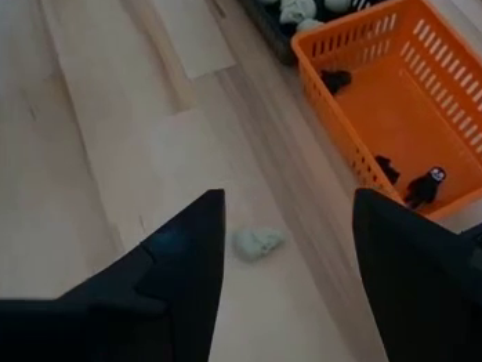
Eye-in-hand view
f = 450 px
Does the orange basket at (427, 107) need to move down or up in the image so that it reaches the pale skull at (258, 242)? down
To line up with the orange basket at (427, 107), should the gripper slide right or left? right
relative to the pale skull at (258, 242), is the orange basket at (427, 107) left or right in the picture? right
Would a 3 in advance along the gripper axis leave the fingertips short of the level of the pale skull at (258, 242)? yes
